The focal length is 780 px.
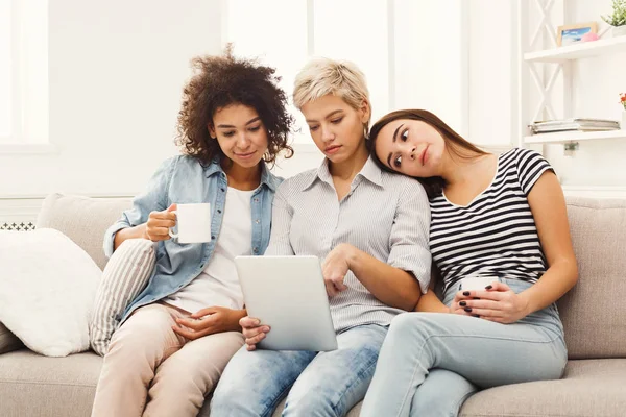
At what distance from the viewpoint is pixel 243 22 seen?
15.6ft

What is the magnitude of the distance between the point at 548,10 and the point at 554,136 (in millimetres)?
716

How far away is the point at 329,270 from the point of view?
1748 millimetres

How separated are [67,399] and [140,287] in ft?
1.12

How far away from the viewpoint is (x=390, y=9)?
4.90m

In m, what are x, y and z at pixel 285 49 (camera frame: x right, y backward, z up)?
(-0.17, -4.80, 0.98)

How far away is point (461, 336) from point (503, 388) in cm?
14

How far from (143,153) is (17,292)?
80.6 inches

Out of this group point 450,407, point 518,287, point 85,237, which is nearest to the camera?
point 450,407

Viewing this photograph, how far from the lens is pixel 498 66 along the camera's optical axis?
15.3ft

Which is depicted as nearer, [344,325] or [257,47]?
[344,325]

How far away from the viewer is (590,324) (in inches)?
75.7

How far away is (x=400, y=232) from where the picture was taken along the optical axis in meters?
1.90

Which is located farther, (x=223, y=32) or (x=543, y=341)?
(x=223, y=32)

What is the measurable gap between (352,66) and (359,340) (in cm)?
75

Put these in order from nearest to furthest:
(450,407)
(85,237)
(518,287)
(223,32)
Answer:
1. (450,407)
2. (518,287)
3. (85,237)
4. (223,32)

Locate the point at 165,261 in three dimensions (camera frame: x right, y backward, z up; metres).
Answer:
(-0.41, -2.13, -0.14)

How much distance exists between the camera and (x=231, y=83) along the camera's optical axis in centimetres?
214

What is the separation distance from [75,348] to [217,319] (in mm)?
404

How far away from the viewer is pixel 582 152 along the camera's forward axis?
416cm

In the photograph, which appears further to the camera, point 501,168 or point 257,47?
point 257,47

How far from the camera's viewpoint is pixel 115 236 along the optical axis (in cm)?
216

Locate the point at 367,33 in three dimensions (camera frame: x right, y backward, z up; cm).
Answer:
(35, -502, 113)
